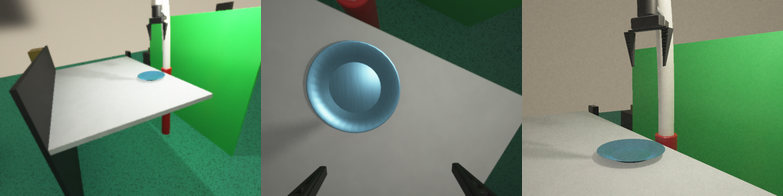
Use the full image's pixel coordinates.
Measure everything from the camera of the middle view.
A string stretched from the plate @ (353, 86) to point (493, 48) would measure 110.1 centimetres.
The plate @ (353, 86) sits 39.9 centimetres from the camera.
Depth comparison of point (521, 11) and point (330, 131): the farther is point (521, 11).
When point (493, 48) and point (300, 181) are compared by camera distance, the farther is point (493, 48).
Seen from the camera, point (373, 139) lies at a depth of 43.6 centimetres.
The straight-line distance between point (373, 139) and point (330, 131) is 11.7 centimetres.
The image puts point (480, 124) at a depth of 43.8 centimetres.
